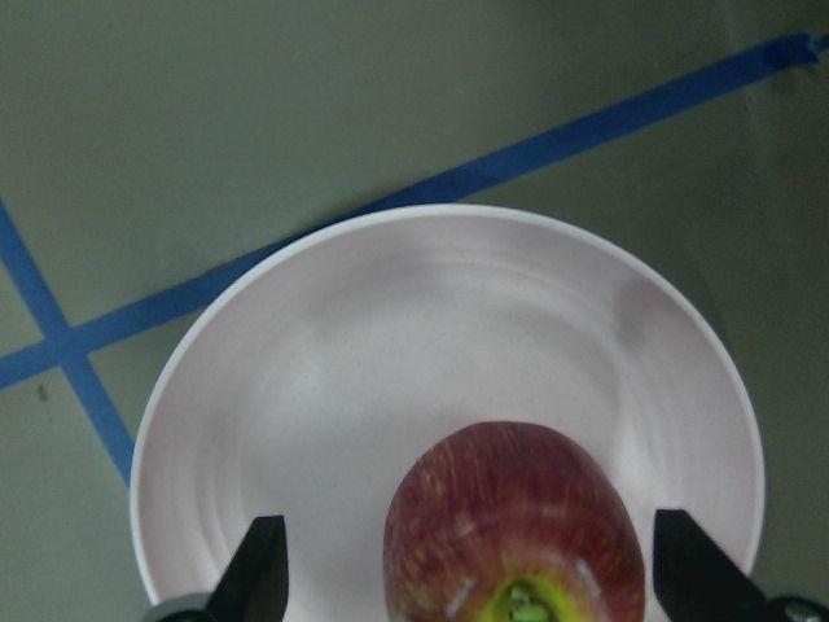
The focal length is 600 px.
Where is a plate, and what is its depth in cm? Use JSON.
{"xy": [407, 324], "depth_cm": 19.6}
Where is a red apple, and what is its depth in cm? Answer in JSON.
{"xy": [508, 524], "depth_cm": 14.5}
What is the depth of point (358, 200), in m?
0.192
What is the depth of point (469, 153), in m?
0.189
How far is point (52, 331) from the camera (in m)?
0.200
